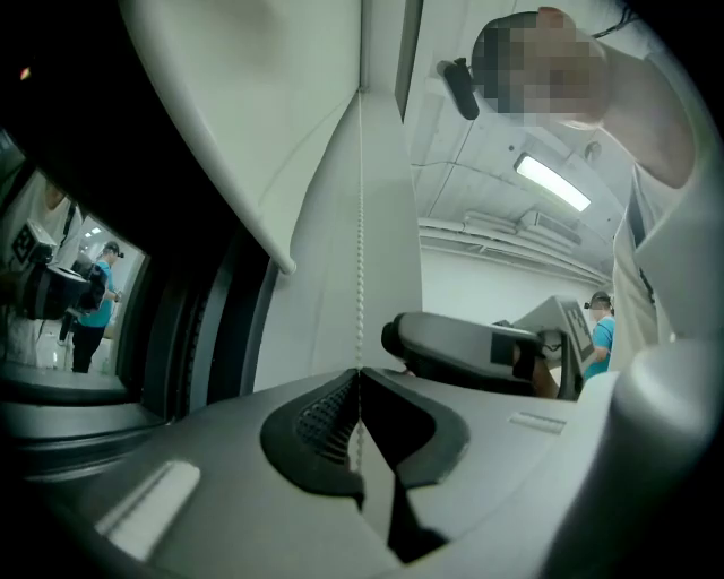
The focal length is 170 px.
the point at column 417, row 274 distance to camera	256 millimeters.
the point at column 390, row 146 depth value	386 millimeters.
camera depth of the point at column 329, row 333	228 millimeters.
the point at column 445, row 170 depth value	1425 millimeters.
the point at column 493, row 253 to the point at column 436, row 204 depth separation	300 millimeters.
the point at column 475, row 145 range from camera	1091 millimeters.
